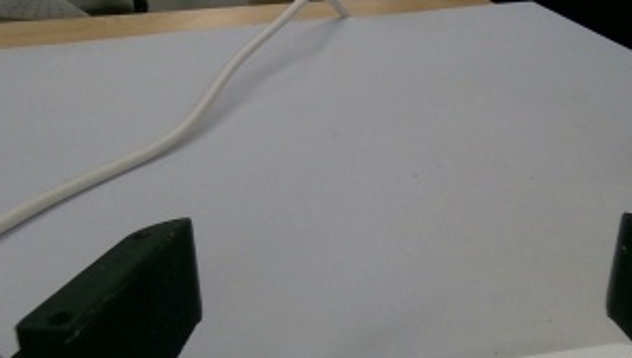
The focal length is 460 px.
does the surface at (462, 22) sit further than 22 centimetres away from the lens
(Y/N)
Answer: Y
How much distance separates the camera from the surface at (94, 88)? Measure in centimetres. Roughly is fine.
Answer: 31 centimetres
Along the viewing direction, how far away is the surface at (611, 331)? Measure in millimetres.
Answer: 195 millimetres
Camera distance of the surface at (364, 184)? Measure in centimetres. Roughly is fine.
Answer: 26 centimetres
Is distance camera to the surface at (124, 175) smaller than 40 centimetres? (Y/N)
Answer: Y
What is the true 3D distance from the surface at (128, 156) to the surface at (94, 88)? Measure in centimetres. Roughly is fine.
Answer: 9 centimetres
